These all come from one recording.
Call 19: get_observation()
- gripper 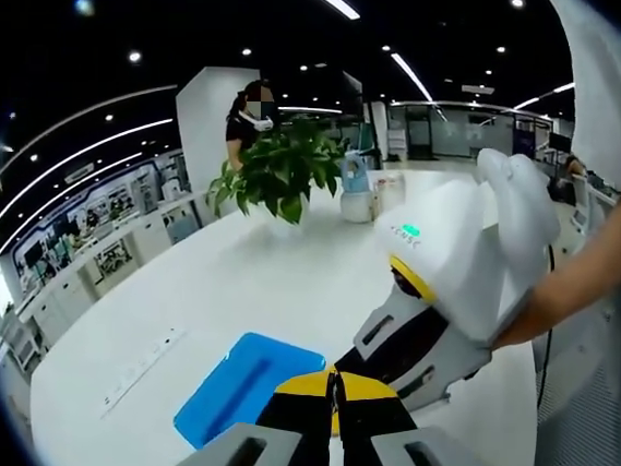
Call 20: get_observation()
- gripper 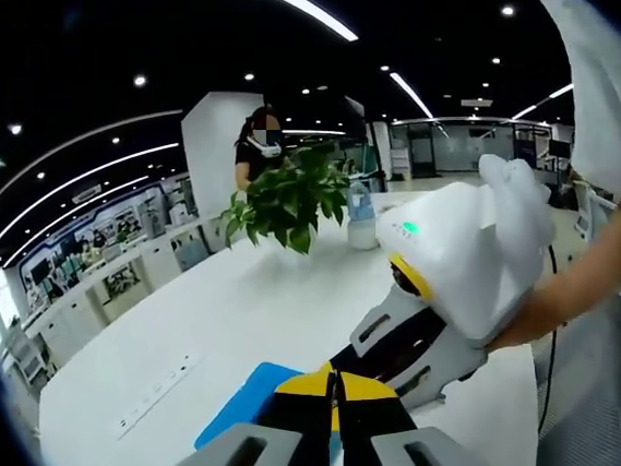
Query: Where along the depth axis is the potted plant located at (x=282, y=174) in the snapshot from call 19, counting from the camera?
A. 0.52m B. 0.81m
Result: A.
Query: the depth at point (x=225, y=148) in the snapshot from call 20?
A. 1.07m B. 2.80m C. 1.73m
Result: B.
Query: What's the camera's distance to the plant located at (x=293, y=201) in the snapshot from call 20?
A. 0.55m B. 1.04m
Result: A.
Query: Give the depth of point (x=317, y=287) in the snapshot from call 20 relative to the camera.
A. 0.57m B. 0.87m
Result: A.
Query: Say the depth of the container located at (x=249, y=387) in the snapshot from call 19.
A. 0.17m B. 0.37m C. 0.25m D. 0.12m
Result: C.
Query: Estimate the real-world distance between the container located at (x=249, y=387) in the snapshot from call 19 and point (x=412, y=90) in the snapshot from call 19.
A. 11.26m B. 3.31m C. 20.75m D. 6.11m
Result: D.
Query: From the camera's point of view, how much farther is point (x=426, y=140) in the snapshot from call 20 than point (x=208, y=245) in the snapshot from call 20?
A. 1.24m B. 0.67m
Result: A.
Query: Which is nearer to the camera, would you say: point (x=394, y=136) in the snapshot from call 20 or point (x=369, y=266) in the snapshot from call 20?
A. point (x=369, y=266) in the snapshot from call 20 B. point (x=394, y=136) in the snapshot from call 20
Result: A.
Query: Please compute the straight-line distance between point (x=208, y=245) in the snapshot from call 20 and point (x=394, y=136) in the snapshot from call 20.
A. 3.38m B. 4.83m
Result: B.
